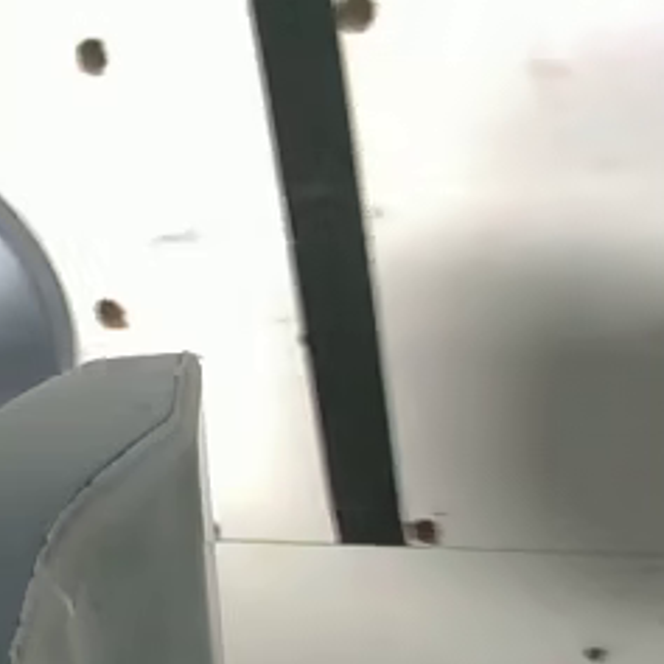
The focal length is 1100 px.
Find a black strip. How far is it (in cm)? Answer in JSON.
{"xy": [323, 256], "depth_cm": 26.9}
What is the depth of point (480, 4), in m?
0.23
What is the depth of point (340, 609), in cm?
32.3
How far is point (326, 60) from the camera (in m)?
0.24
